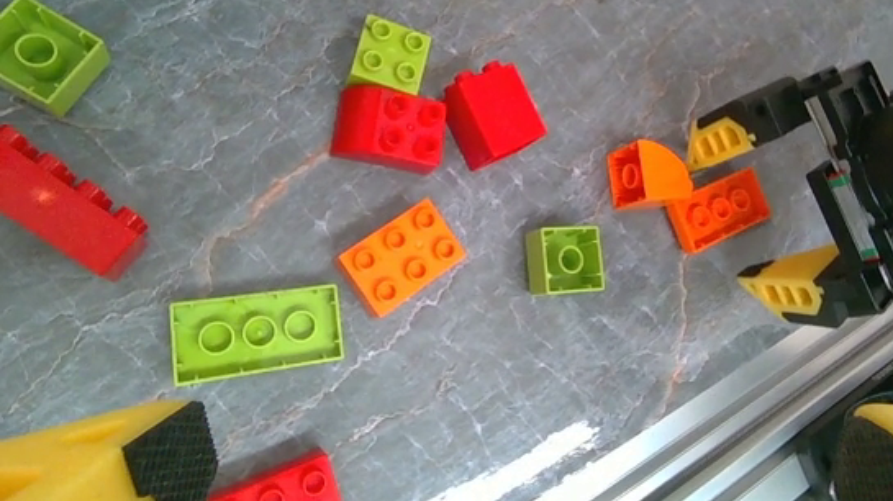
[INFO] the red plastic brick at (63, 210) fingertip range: 20.8 cm
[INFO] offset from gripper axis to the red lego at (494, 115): 1.5 cm left / 2.5 cm down
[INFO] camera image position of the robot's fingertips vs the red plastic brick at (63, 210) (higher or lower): lower
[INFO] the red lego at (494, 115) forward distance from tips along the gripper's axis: 21.6 cm
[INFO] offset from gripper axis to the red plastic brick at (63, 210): 16.2 cm left / 3.0 cm down
